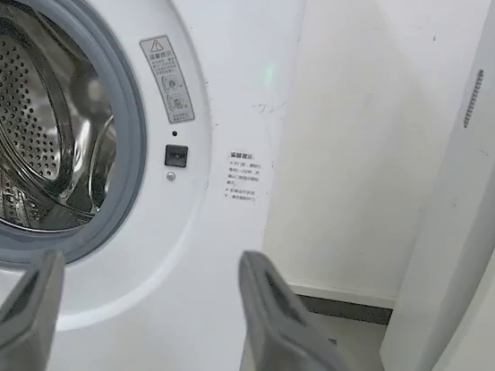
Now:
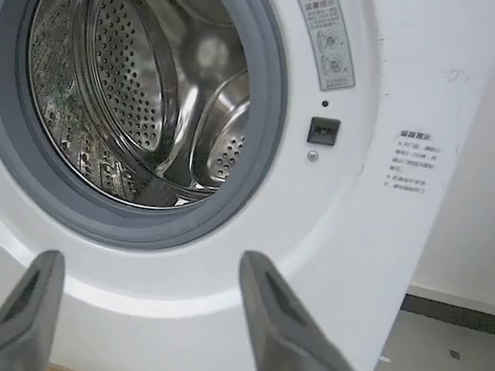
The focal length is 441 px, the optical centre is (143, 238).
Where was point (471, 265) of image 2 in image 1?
[337, 264]
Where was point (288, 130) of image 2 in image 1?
[149, 156]
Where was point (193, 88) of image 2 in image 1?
[86, 121]
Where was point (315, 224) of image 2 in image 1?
[181, 233]
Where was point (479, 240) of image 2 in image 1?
[341, 241]
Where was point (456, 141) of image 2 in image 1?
[271, 158]
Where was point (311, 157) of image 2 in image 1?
[170, 178]
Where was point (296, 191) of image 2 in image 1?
[162, 207]
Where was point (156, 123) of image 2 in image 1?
[55, 154]
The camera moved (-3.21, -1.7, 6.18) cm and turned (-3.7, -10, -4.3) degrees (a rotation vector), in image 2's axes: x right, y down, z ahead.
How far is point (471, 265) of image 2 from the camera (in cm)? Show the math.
Match in image 1: (337, 264)
Lens distortion: too large to triangulate
Depth: about 80.9 cm
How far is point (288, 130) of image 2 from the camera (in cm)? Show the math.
Match in image 1: (149, 156)
Lens distortion: small
Corrected for the turn = (149, 156) rotated by (3.7, 10, 4.3) degrees = (235, 128)
Parallax in x = 235 - 288 = -53 px
Pixels from centre = 235 - 143 = 92 px
Depth = (focal length * move right - pixels from centre * move ahead) / parallax = (441 * (-3.21) - 92 * 6.18) / (-53) = (-1415.61 - 568.56) / (-53) = -1984.17 / (-53) = 37.4 cm
